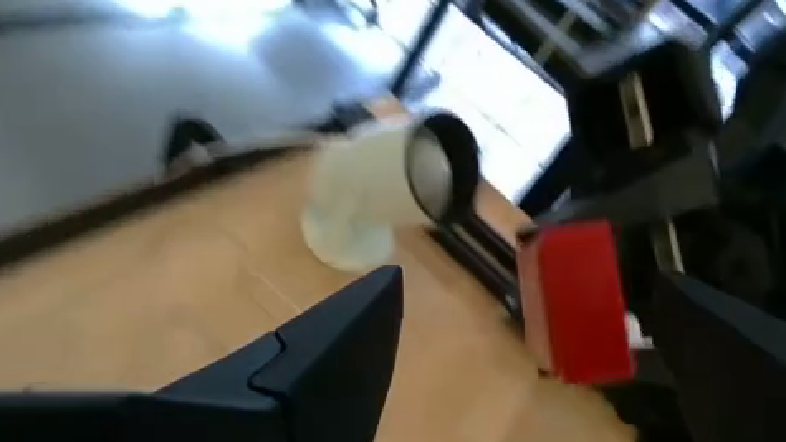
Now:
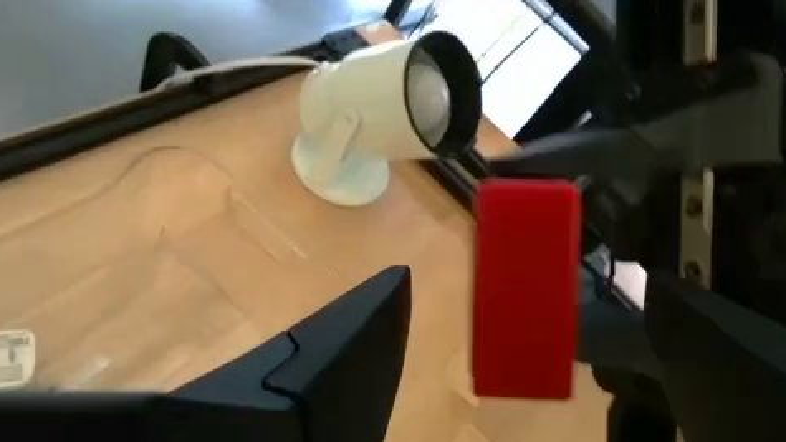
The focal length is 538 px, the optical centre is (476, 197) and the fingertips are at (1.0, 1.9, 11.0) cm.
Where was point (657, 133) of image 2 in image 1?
[628, 197]
